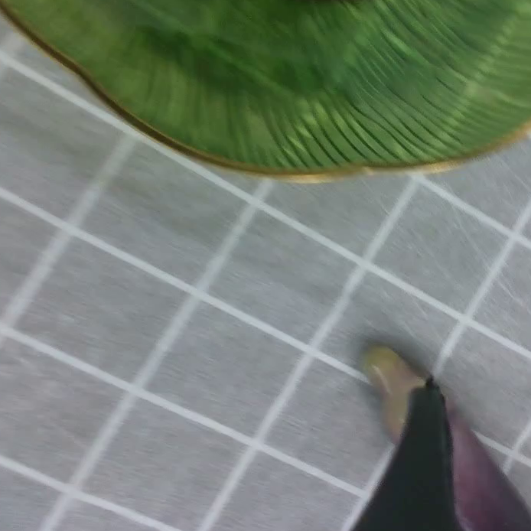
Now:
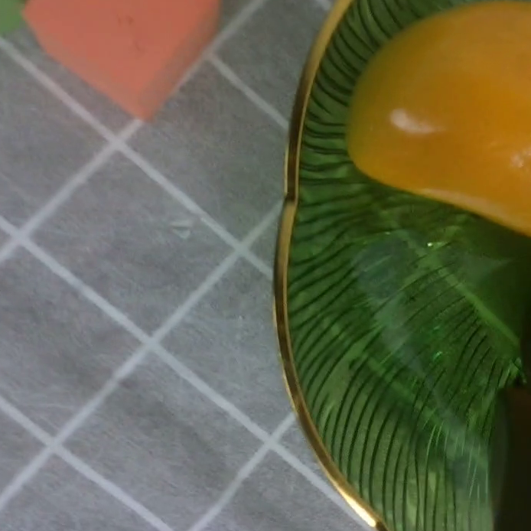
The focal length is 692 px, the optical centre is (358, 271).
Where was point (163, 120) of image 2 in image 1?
out of view
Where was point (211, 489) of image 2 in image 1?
out of view
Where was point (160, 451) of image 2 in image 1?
out of view
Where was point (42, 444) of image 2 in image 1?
out of view
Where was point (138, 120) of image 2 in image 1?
out of view
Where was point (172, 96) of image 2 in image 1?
out of view
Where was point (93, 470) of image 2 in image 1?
out of view
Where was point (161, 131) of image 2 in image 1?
out of view
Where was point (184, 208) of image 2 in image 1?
out of view
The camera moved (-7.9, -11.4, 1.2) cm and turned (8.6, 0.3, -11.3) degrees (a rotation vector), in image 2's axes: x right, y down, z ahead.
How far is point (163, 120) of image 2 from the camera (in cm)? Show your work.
Match in image 1: out of view, so can't triangulate
Depth by eye: about 21.7 cm
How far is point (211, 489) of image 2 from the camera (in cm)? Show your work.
Match in image 1: out of view, so can't triangulate
Depth by eye: about 21.4 cm
